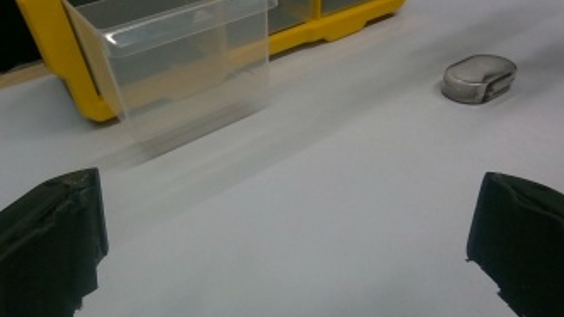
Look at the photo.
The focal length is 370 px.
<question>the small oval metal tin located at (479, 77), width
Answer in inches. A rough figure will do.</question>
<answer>around 2 inches</answer>
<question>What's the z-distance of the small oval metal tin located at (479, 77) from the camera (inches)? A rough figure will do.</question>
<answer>around 12 inches</answer>
